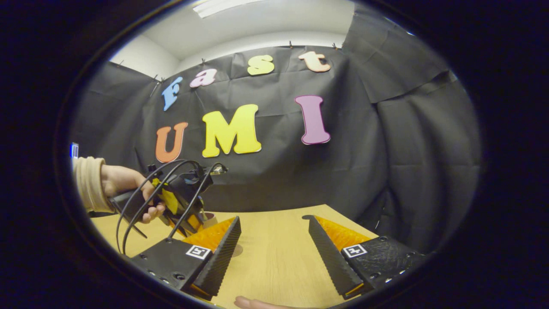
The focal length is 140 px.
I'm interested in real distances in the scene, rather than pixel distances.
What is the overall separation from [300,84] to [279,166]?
1.919 feet

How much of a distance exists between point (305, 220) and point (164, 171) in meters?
0.906

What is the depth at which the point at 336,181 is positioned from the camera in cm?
64.6

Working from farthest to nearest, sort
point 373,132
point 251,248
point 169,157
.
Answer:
point 169,157 → point 373,132 → point 251,248

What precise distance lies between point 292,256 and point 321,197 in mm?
440

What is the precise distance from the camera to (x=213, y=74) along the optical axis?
2.710ft

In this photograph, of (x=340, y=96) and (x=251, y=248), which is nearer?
(x=251, y=248)

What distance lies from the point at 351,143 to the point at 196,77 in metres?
1.303

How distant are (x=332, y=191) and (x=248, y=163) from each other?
46.6 cm

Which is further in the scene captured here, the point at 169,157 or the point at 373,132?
the point at 169,157

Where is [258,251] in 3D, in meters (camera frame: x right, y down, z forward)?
(-0.048, 0.303, 0.305)

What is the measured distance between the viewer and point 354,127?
0.638 m

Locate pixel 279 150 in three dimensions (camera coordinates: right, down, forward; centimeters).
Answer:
(2.0, -4.3, 67.7)

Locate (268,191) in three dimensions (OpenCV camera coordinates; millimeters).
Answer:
(-36, 192, 678)

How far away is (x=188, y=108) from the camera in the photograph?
78.7cm

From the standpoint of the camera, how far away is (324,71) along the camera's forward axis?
699mm

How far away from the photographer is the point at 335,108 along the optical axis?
2.153 feet

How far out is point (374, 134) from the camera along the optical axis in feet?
1.972

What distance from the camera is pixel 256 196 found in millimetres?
680

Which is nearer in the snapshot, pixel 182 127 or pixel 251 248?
pixel 251 248

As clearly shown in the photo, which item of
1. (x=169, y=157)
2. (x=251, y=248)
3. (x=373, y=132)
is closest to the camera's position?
(x=251, y=248)

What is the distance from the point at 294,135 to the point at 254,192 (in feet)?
1.254

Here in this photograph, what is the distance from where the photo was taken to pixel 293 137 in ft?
2.201
